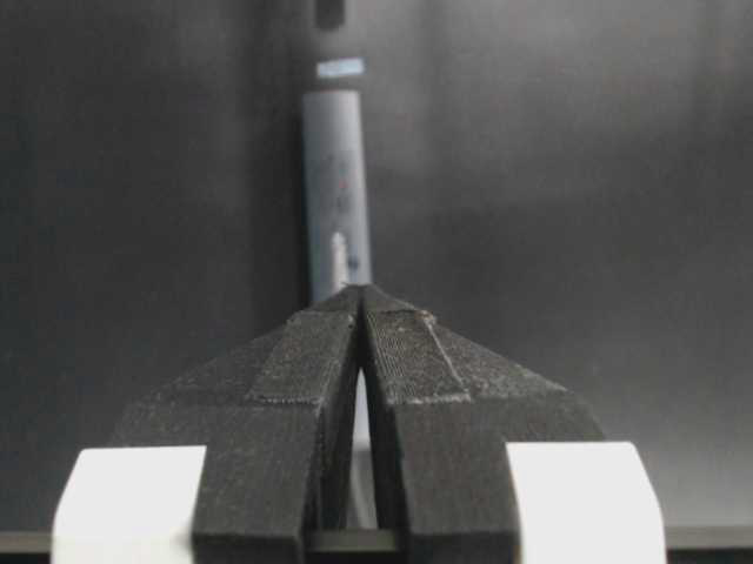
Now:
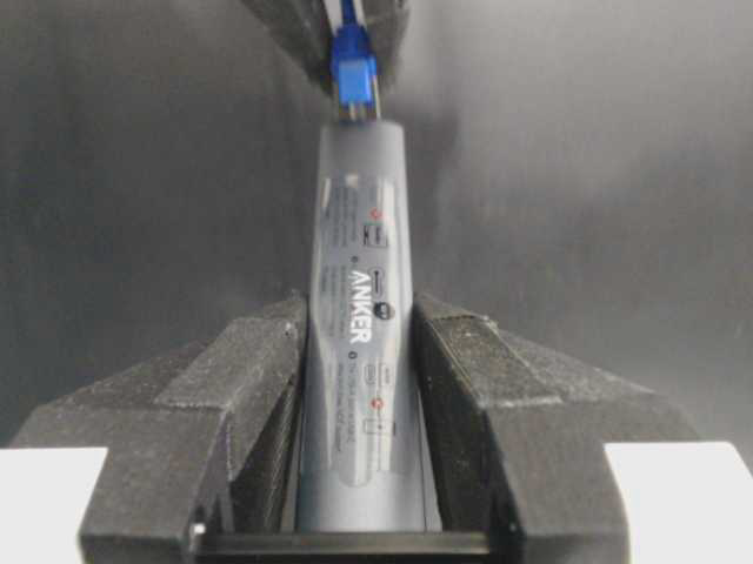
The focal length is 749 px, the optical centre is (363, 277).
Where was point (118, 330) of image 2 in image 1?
[125, 130]
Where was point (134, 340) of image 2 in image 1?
[139, 139]
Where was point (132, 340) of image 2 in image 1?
[137, 139]
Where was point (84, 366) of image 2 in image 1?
[93, 159]
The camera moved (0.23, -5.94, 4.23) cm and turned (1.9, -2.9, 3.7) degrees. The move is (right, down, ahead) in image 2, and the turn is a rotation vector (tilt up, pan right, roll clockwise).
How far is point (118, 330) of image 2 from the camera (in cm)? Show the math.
Same point in image 1: (125, 130)
Lens distortion: small
Without the rotation = (125, 130) rotated by (-1.9, 2.9, -3.7) degrees = (159, 172)
Parallax in y = 172 − 330 = -158 px
Pixels from centre = 172 − 277 = -105 px
Depth = (focal length × move down − pixels from centre × move ahead) ÷ parallax = (749 × (-5.94) − (-105) × 4.23) ÷ (-158) = (-4449.06 − (-444.15)) ÷ (-158) = -4004.91 ÷ (-158) = 25.3 cm
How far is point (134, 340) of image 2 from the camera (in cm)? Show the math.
Same point in image 1: (139, 139)
Lens distortion: small
Without the rotation = (139, 139) rotated by (-1.9, 2.9, -3.7) degrees = (173, 179)
Parallax in y = 179 − 340 = -161 px
Pixels from centre = 179 − 277 = -98 px
Depth = (focal length × move down − pixels from centre × move ahead) ÷ parallax = (749 × (-5.94) − (-98) × 4.23) ÷ (-161) = (-4449.06 − (-414.54)) ÷ (-161) = -4034.52 ÷ (-161) = 25.1 cm
